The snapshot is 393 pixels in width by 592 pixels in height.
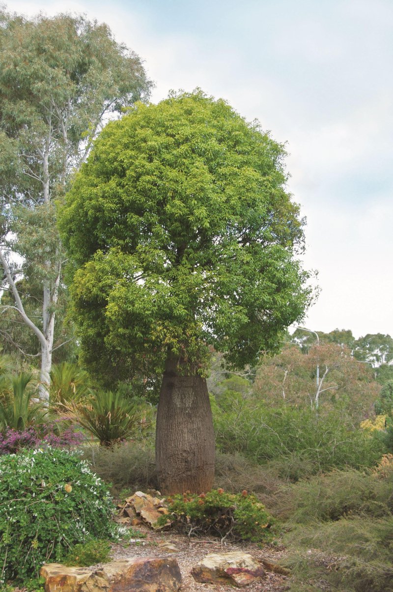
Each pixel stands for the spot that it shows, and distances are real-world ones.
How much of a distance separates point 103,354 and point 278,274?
3.45 m

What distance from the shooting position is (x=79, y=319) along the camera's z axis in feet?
30.0

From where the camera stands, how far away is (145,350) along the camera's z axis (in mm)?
8195

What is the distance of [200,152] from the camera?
8.63m

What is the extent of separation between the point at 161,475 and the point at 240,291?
10.3 ft

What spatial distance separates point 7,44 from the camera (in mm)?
22094

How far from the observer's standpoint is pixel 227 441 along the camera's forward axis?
10.4 m

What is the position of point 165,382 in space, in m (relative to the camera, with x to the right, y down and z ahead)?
(-0.50, 1.41, 8.74)

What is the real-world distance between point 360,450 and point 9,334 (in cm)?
1918

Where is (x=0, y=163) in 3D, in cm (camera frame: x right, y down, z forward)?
(-762, -514, 2069)

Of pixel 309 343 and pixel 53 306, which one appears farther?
pixel 309 343

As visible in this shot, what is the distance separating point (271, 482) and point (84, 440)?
16.2ft

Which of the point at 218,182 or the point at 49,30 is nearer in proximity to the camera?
the point at 218,182

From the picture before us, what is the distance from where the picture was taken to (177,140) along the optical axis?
8.66 meters

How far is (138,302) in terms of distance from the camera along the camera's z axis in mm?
7418

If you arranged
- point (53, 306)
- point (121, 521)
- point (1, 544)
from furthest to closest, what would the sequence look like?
point (53, 306) → point (121, 521) → point (1, 544)

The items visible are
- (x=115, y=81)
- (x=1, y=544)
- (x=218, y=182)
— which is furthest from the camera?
(x=115, y=81)

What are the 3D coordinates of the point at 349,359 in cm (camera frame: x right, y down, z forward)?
(775, 322, 2698)

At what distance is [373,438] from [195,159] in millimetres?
5679

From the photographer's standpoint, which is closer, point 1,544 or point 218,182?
point 1,544

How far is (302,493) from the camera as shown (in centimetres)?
627

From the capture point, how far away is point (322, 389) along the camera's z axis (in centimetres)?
2630

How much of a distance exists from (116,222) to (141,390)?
3.40m
